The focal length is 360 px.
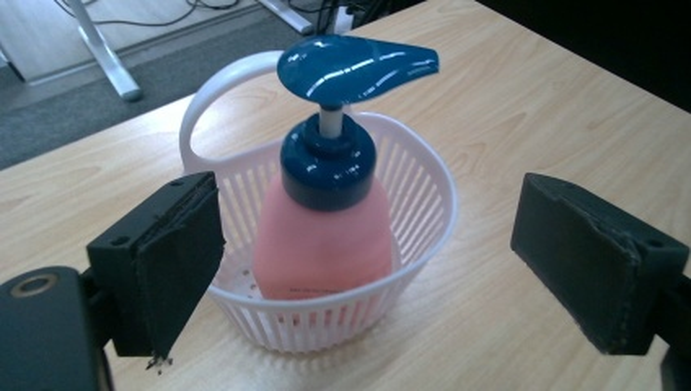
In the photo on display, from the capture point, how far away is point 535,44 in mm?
435

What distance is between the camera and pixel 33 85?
4.055ft

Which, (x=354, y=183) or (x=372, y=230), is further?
(x=372, y=230)

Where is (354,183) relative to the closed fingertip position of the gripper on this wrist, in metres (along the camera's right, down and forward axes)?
(-0.007, -0.007, 0.021)

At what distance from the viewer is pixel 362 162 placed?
132 millimetres

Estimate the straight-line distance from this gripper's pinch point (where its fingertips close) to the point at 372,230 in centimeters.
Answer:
4.3

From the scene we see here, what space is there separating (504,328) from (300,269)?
155 mm

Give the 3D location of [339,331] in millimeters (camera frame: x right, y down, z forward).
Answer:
(-3, 71, 185)

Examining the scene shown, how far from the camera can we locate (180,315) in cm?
7.8

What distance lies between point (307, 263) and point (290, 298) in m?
0.026

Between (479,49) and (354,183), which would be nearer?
(354,183)

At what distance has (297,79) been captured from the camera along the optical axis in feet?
0.340

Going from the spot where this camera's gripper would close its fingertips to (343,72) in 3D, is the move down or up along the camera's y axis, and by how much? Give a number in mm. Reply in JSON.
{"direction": "up", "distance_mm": 37}

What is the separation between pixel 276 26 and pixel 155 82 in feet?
1.885

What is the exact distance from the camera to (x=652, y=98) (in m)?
0.386

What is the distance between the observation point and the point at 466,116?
1.149 feet

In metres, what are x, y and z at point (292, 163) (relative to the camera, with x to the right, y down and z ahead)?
(-0.020, -0.012, 0.131)

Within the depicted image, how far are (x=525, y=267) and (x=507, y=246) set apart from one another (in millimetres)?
19

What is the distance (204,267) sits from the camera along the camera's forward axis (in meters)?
0.088

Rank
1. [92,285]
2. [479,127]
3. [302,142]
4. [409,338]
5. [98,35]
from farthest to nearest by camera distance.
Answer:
[98,35] > [479,127] > [409,338] > [302,142] > [92,285]

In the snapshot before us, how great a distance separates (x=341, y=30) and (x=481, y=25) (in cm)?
124.9

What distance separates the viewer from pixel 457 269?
25.3cm

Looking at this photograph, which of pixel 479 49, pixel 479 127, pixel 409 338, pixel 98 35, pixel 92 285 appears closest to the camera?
pixel 92 285

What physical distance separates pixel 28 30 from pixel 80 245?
1740mm

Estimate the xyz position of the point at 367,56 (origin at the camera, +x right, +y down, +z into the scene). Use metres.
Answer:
(0.006, -0.040, 0.102)

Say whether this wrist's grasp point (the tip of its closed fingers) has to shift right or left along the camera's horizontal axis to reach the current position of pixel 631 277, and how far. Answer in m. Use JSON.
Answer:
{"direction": "right", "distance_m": 0.043}

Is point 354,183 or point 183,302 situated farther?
point 354,183
